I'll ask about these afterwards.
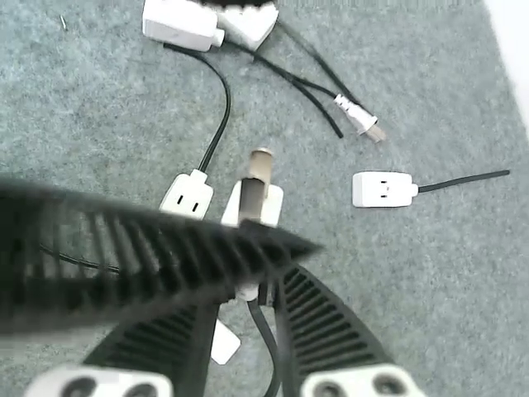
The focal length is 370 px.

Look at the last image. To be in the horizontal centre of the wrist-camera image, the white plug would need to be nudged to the left.
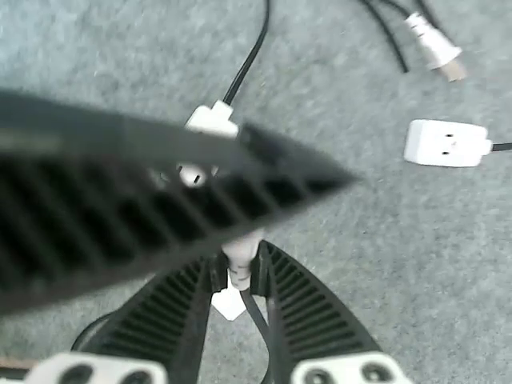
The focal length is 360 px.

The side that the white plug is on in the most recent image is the right.
